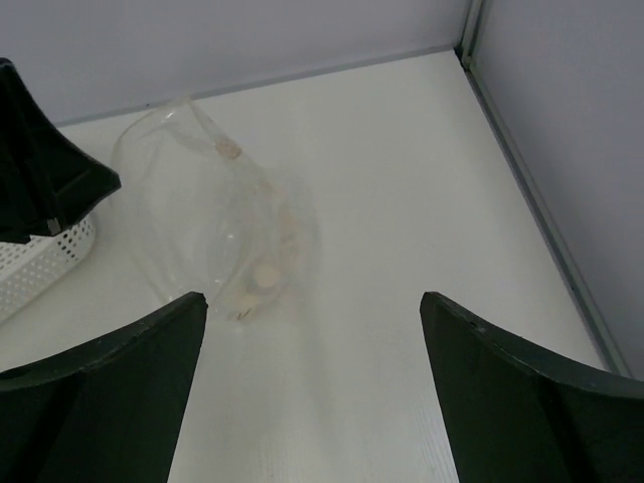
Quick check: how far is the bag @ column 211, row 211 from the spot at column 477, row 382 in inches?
Just about 20.0 inches.
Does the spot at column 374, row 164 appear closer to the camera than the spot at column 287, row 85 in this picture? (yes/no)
yes
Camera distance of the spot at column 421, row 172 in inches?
Roughly 21.8 inches from the viewpoint.
